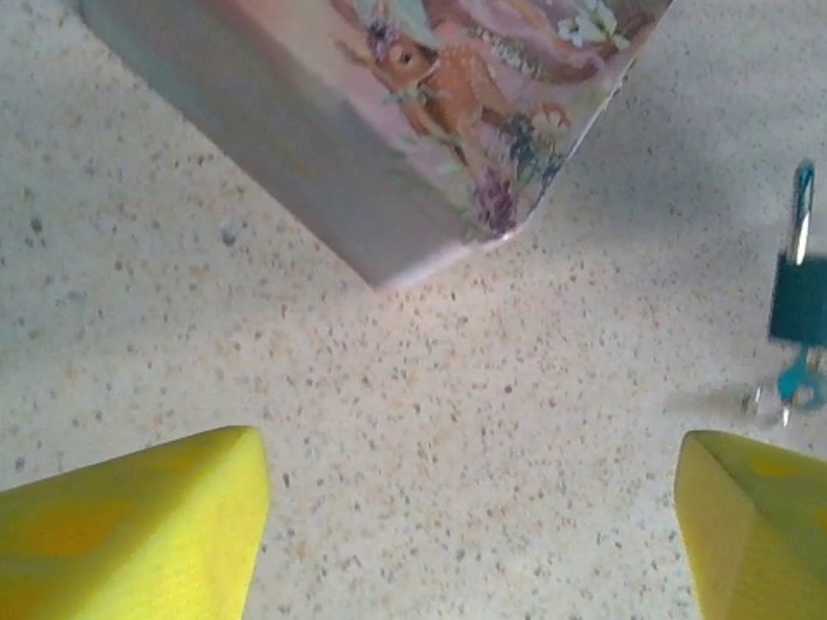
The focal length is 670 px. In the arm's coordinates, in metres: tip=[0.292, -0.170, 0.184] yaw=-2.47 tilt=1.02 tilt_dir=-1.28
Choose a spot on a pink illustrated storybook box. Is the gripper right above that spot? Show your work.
Pink illustrated storybook box: at (395, 0)
Where the gripper would land: (215, 497)
Gap right in the picture ≈ 0.016 m
Gap up in the picture ≈ 0.156 m
Picture right, in the arm's axes = (cos(yaw), sin(yaw)) = (cos(-2.47), sin(-2.47)) = (-0.783, -0.622)
Picture up, in the arm's axes = (-sin(yaw), cos(yaw)) = (0.622, -0.783)
Move = gap right · picture right + gap up · picture up = 0.016 · (-0.783, -0.622) + 0.156 · (0.622, -0.783) = (0.085, -0.132) m
Target = tip + move = (0.292, -0.170) + (0.085, -0.132) = (0.377, -0.302) m
Length of the move = √(0.085² + (-0.132)²) = 0.157 m
Lined up (within 0.02 m)? 0.157 ≥ 0.02, so no
